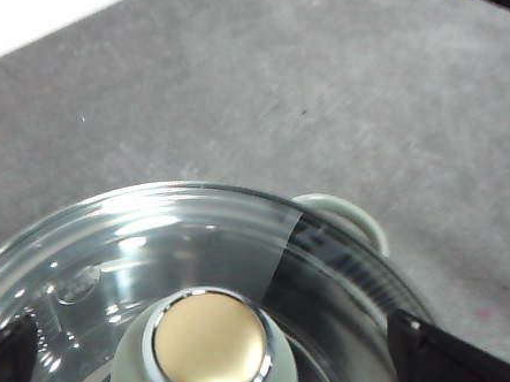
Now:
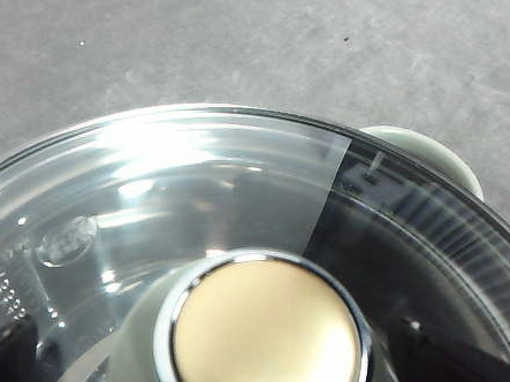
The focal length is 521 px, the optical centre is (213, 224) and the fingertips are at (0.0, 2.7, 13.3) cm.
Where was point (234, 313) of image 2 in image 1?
[192, 326]
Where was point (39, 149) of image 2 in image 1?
[62, 216]
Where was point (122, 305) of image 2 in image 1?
[120, 332]
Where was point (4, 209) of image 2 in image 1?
[38, 259]
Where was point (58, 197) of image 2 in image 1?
[75, 250]
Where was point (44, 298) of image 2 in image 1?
[58, 328]
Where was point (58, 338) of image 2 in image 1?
[73, 357]
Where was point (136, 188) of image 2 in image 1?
[131, 243]
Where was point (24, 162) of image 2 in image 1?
[53, 225]
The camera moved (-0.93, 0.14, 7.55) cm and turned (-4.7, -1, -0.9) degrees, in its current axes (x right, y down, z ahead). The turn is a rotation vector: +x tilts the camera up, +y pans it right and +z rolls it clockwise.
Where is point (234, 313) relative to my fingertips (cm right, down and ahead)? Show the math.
Same point in image 1: (192, 326)
Lens distortion: small
Without the rotation = (192, 326) rotated by (4.7, 1, 0.9) degrees = (200, 282)
Parallax in x = 200 - 234 = -34 px
Pixels from centre = 200 - 213 = -13 px
Depth = (focal length * move right - pixels from centre * move ahead) / parallax = (521 * (-0.93) - (-13) * 7.55) / (-34) = (-484.53 - (-98.15)) / (-34) = -386.38 / (-34) = 11.4 cm
Right of the camera = (x - centre x) * depth / focal length = (234 - 213) * 11.4 / 521 = 0.5 cm
Down from the camera = (y - centre y) * depth / focal length = (313 - 224) * 11.4 / 521 = 1.9 cm
From the fingertips = (right, down, depth) - fingertips = (0.5, 1.9, 11.4) - (0.0, 2.7, 13.3) = (0.5, -0.8, -1.9) cm
Between the fingers? maybe
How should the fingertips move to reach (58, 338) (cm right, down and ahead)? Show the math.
Same point in image 1: (73, 357)
Lens distortion: small
Without the rotation = (73, 357) rotated by (4.7, 1, 0.9) degrees = (83, 310)
Parallax in y = 310 - 338 = -28 px
Pixels from centre = 310 - 224 = 86 px
Depth = (focal length * move down - pixels from centre * move ahead) / parallax = (521 * 0.14 - 86 * 7.55) / (-28) = (72.94 - 649.3) / (-28) = -576.36 / (-28) = 20.6 cm
Right of the camera = (x - centre x) * depth / focal length = (58 - 213) * 20.6 / 521 = -6.1 cm
Down from the camera = (y - centre y) * depth / focal length = (338 - 224) * 20.6 / 521 = 4.5 cm
From the fingertips = (right, down, depth) - fingertips = (-6.1, 4.5, 20.6) - (0.0, 2.7, 13.3) = (-6.1, 1.8, 7.3) cm
Between the fingers? no
